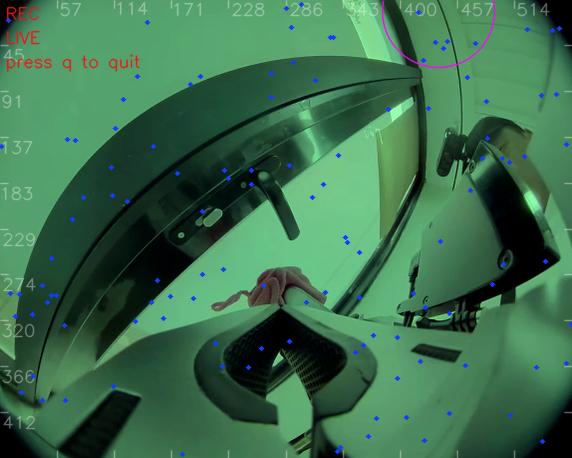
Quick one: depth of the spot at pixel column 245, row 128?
around 16.0 centimeters

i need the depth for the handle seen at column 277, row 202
around 21.2 centimeters

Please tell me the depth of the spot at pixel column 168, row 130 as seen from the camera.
around 11.2 centimeters

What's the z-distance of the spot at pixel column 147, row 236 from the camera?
around 14.3 centimeters

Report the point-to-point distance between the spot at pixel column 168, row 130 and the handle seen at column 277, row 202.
around 15.9 centimeters

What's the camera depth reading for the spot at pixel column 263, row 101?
around 15.5 centimeters

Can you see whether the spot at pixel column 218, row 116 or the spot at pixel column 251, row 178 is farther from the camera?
the spot at pixel column 251, row 178

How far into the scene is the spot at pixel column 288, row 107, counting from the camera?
around 17.9 centimeters

